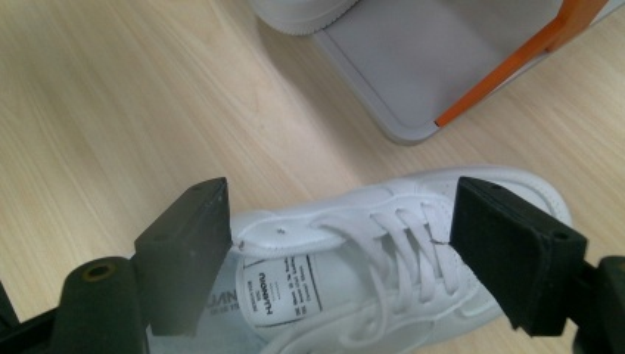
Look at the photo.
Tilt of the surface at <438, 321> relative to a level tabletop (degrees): 40
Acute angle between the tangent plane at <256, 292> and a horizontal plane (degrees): 14
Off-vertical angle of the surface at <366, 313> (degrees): 59
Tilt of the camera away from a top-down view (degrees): 13
